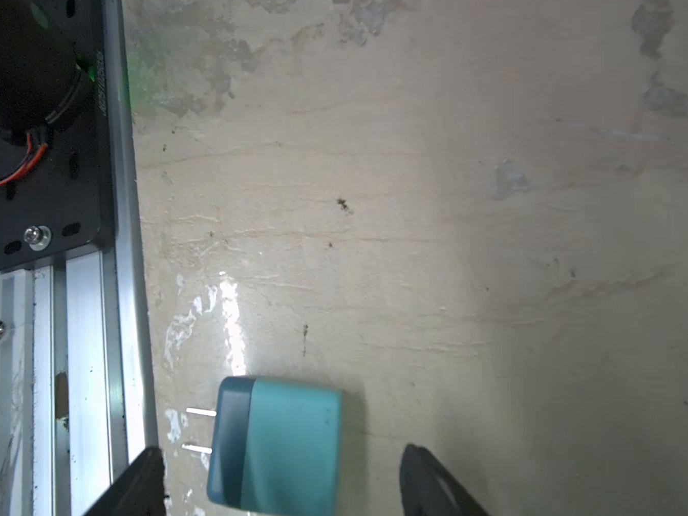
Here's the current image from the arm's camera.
(1) How far is the blue plug at (277,447) from where the picture was taken?
Solution: ~115mm
(2) Find the depth of the counter at (490,235).
Solution: ~160mm
(3) Is the camera more than 350mm away from the point at (572,192)? Return a boolean.
Solution: False
(4) is the point at (388,218) closer than 80mm to the camera
Return a boolean.
Solution: False
(5) Which of the two, the point at (141,123) or the point at (114,489), is further from the camera?
Solution: The point at (141,123)
(6) Is the distance from the camera to the point at (671,178) smaller than the distance from the camera to the point at (314,400)? Return a boolean.
Solution: False
(7) Tell me the distance between the camera and the point at (530,227).
Solution: ~161mm
(8) Between the counter at (490,235) and the point at (388,218), how far is it?
Solution: ~42mm
